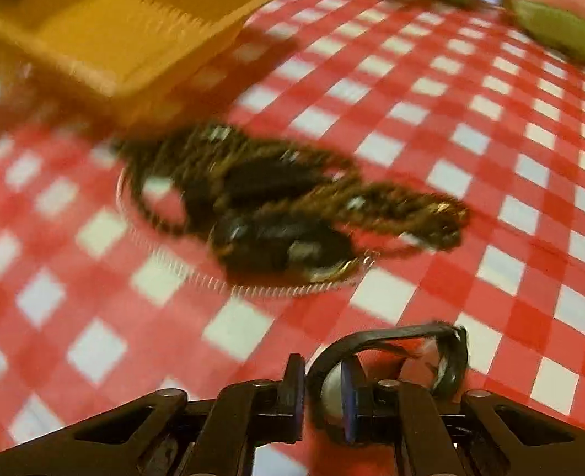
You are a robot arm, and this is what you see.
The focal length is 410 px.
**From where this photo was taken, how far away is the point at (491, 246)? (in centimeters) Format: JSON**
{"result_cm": 23.4}

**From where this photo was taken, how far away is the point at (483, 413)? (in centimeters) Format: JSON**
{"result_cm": 7.2}

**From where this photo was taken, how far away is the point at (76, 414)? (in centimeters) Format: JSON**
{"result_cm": 17.2}

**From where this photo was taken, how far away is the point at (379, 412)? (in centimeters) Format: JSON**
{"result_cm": 8.5}

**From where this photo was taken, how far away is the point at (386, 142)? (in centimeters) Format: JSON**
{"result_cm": 29.1}

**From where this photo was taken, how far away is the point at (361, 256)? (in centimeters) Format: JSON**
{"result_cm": 22.9}

